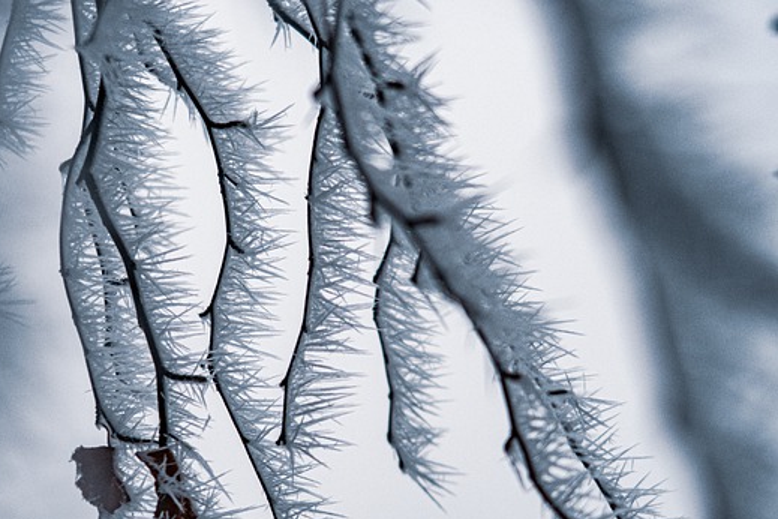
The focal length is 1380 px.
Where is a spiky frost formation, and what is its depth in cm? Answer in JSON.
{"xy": [327, 293], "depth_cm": 46.6}
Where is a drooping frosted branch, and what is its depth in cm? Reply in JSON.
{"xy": [409, 363], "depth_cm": 45.8}
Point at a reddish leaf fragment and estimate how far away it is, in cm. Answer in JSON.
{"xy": [170, 492], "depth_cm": 44.8}
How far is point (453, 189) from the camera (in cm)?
38.0
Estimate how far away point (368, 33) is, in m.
0.391
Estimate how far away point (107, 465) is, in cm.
47.8
